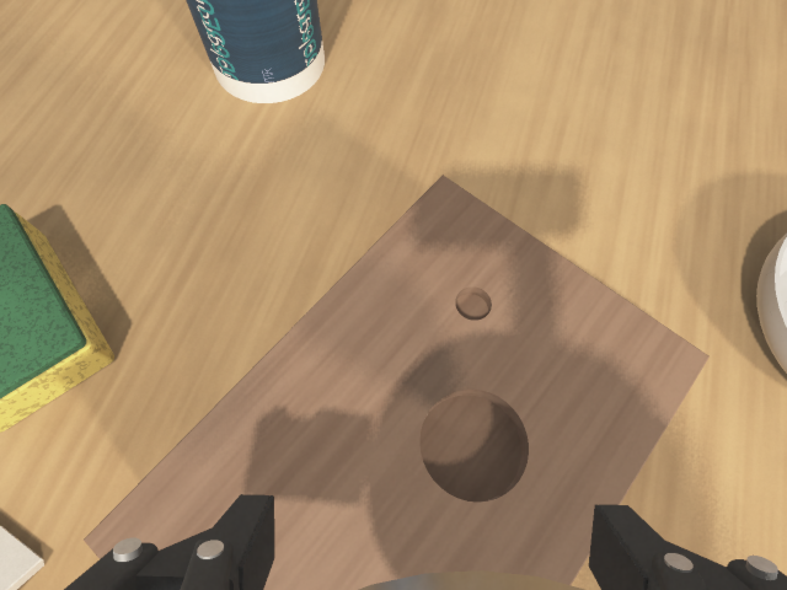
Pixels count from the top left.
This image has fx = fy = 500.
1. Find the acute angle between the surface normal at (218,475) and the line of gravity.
Approx. 0 degrees.
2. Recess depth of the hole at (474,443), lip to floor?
Approx. 1.0 cm.
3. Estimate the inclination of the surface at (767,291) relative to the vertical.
Approx. 5 degrees.
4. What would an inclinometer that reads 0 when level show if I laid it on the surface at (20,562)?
Approx. 35 degrees.
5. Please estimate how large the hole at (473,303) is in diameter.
Approx. 1.3 cm.
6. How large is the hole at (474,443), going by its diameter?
Approx. 3.4 cm.
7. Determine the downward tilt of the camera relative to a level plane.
Approx. 67 degrees.
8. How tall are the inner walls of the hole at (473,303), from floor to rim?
Approx. 0.6 cm.
